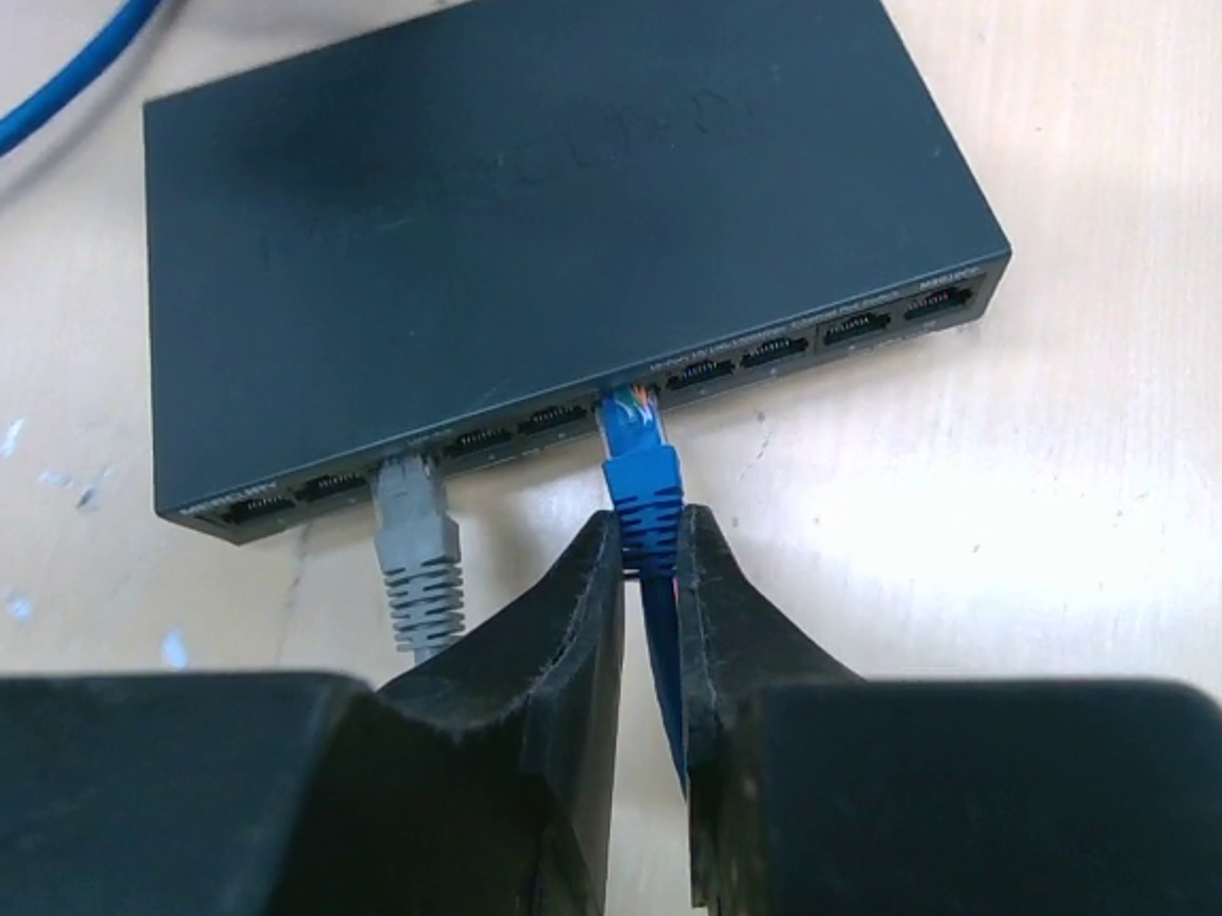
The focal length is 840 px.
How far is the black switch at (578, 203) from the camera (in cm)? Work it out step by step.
True size: about 15.7 cm
Endpoints: (151, 334), (929, 96)
Apparent size = sqrt((929 - 151)^2 + (334 - 96)^2) = 814 px
Distance from the camera = focal length * true size / apparent size = 840 * 15.7 / 814 = 16.2 cm
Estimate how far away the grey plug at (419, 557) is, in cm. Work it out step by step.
True size: about 1.5 cm
Endpoints: (378, 562), (459, 553)
Apparent size = sqrt((459 - 378)^2 + (562 - 553)^2) = 81 px
Distance from the camera = focal length * true size / apparent size = 840 * 1.5 / 81 = 15.6 cm
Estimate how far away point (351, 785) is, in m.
0.036
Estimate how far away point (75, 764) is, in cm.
3.3
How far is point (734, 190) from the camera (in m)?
0.159
